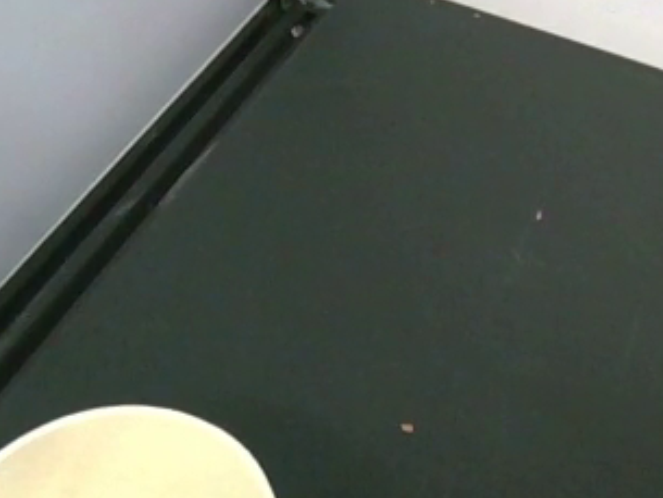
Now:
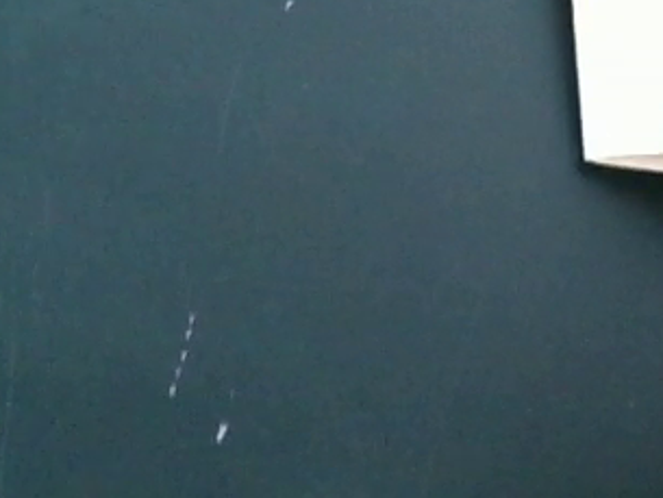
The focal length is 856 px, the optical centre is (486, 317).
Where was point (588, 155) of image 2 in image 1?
out of view
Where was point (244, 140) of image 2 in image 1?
[640, 375]
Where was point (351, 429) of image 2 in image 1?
out of view
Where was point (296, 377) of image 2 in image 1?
out of view
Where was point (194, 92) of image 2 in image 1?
[606, 337]
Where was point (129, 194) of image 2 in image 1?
[558, 411]
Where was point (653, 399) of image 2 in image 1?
out of view
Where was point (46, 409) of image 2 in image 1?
out of view
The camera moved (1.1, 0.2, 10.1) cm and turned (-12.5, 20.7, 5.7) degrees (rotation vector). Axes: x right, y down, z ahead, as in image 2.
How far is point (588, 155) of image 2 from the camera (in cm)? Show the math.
In image 1: out of view, so can't triangulate
Estimated depth ≈ 39.7 cm
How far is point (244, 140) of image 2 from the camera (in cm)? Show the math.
In image 1: (640, 375)
Lens distortion: small
With the camera's turn undone = (640, 375) rotated by (12.5, -20.7, -5.7) degrees = (322, 185)
Shift in x = 322 - 244 = 78 px
Pixels from centre = 322 - 486 = -164 px
Depth = (focal length * move right - pixels from centre * move ahead) / shift = (856 * 1.1 - (-164) * 10.1) / 78 = (941.6 - (-1656.4)) / 78 = 2598 / 78 = 33.3 cm
